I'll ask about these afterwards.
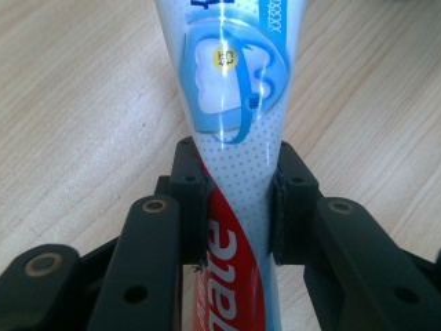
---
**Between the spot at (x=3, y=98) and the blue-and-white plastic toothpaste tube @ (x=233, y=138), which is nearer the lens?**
Of the two, the blue-and-white plastic toothpaste tube @ (x=233, y=138) and the spot at (x=3, y=98), the one nearest the camera is the blue-and-white plastic toothpaste tube @ (x=233, y=138).

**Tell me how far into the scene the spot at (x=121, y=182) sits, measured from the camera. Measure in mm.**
Relative to the camera, the spot at (x=121, y=182) sits at a depth of 154 mm.

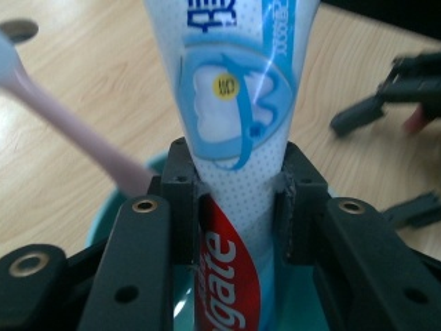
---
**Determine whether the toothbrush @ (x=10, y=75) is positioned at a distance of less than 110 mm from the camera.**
yes

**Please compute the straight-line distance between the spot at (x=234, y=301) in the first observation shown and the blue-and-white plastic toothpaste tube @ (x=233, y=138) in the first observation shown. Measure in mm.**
The vector from the spot at (x=234, y=301) in the first observation shown to the blue-and-white plastic toothpaste tube @ (x=233, y=138) in the first observation shown has a length of 48 mm.

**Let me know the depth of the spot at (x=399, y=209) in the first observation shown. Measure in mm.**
The estimated depth of the spot at (x=399, y=209) in the first observation shown from the camera is 176 mm.

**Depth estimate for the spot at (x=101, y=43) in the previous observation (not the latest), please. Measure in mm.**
The estimated depth of the spot at (x=101, y=43) in the previous observation (not the latest) from the camera is 155 mm.

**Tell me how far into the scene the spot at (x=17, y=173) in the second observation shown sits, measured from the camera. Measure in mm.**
The spot at (x=17, y=173) in the second observation shown is at a depth of 215 mm.

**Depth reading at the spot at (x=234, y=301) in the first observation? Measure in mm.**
The camera is separated from the spot at (x=234, y=301) in the first observation by 88 mm.

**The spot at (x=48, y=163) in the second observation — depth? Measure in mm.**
Seen from the camera, the spot at (x=48, y=163) in the second observation lies at a depth of 222 mm.

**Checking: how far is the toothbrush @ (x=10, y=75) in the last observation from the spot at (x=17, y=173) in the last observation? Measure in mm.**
Between the toothbrush @ (x=10, y=75) in the last observation and the spot at (x=17, y=173) in the last observation, the distance is 174 mm.

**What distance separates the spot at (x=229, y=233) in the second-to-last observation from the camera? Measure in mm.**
The spot at (x=229, y=233) in the second-to-last observation sits 85 mm from the camera.

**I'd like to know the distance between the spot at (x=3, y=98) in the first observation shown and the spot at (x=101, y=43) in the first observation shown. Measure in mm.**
The actual distance between the spot at (x=3, y=98) in the first observation shown and the spot at (x=101, y=43) in the first observation shown is close to 56 mm.

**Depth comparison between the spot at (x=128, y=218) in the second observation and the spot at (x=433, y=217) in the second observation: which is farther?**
Of the spot at (x=128, y=218) in the second observation and the spot at (x=433, y=217) in the second observation, the more remote from the camera is the spot at (x=433, y=217) in the second observation.

